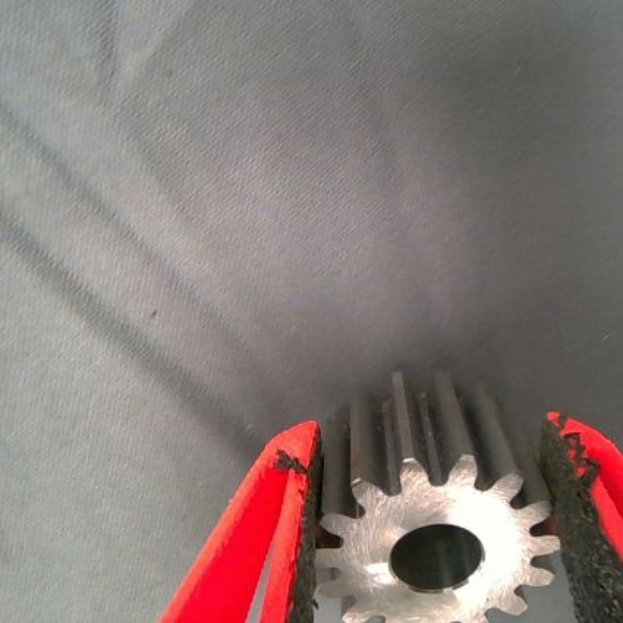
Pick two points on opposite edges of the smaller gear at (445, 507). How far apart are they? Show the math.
Real size ≈ 3.4 cm
Edge pixels: (322, 500), (548, 514)
Size in pixels = √((548 − 322)² + (514 − 500)²) = 226 px
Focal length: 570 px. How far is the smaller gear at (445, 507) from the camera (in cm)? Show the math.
Depth = focal length × real size ÷ size in pixels = 570 × 3.4 ÷ 226 = 8.6 cm
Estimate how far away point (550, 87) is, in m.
0.100
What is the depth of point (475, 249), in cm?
10.7
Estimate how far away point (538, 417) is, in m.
0.118
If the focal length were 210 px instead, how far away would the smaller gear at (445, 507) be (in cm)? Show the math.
Depth = focal length × real size ÷ size in pixels = 210 × 3.4 ÷ 226 = 3.2 cm
